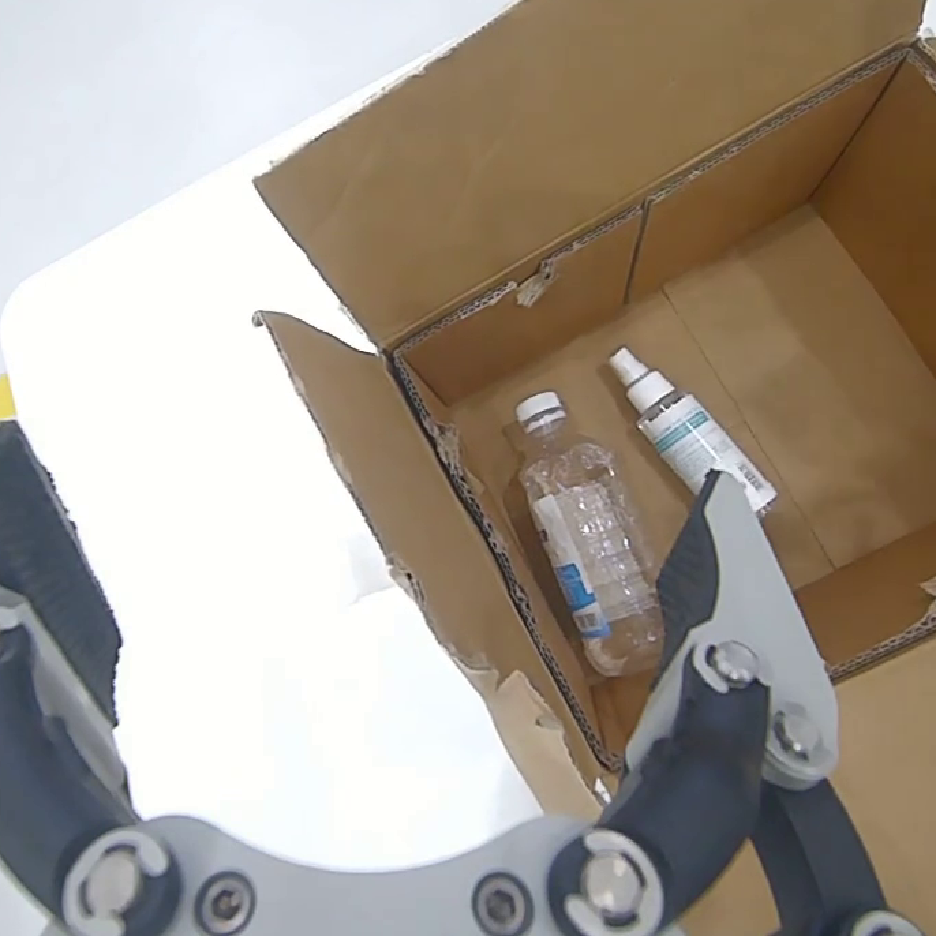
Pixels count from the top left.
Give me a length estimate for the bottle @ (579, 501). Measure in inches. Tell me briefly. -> I'd guess 7.3 in.
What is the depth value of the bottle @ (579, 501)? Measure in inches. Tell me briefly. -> 16.4 in, roughly.
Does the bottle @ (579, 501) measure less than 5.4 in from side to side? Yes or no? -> yes
